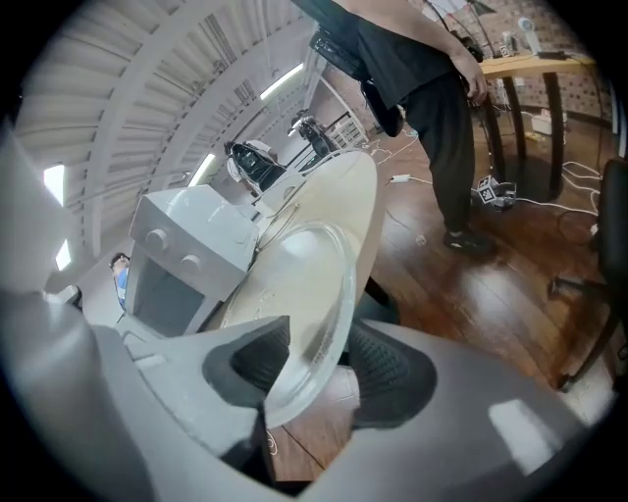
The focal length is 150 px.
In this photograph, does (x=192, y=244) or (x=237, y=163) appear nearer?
(x=192, y=244)

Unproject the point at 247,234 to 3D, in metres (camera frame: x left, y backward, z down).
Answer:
(0.175, -0.354, -0.037)

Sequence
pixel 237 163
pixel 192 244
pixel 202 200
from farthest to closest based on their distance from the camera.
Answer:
1. pixel 237 163
2. pixel 202 200
3. pixel 192 244

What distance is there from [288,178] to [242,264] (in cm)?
37.7

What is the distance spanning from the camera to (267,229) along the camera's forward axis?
16.72 inches

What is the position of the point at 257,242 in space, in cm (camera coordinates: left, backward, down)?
(16.1, -38.6, -1.8)

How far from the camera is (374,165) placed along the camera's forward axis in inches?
7.45

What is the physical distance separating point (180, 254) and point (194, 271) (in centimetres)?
3.6

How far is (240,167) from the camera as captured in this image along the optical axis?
101.8 centimetres

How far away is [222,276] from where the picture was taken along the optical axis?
226 millimetres

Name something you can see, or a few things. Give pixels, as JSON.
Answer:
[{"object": "plate", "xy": [303, 285]}]

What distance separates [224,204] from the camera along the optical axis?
355 mm

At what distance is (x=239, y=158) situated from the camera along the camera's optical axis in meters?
1.007

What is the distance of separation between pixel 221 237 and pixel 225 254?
0.045 metres

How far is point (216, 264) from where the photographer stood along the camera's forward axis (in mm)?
214

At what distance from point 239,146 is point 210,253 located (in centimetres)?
124.7

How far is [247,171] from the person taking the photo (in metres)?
1.031

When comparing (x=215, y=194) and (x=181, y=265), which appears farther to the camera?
(x=215, y=194)
